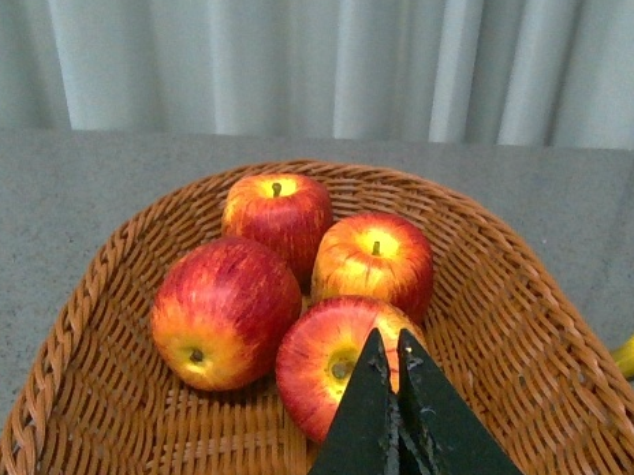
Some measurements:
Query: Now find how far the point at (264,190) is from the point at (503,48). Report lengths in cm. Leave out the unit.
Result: 39.4
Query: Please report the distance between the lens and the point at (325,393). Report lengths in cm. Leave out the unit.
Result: 22.6
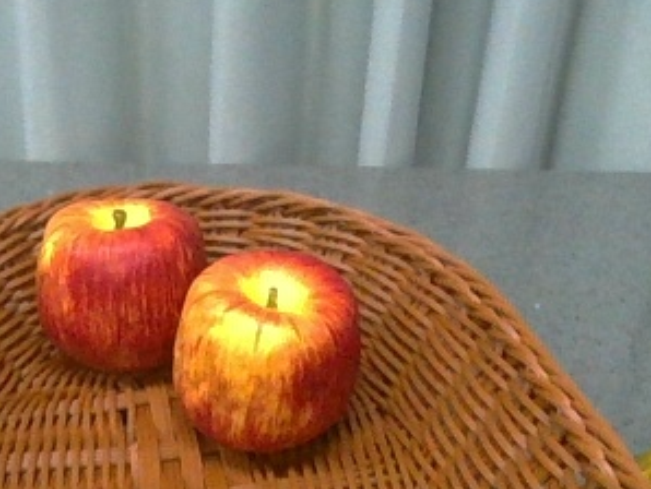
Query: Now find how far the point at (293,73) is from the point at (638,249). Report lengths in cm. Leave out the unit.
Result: 26.6
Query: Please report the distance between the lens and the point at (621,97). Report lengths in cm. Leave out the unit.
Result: 67.6
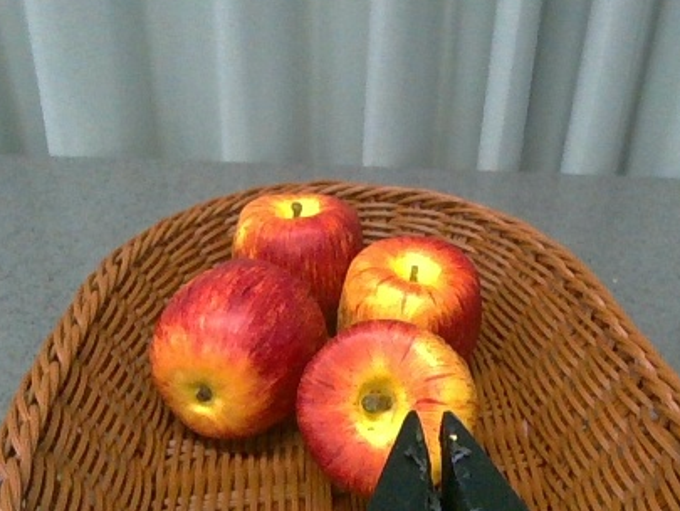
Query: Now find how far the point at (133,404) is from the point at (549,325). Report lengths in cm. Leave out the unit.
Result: 19.4
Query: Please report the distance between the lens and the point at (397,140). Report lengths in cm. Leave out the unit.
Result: 64.5
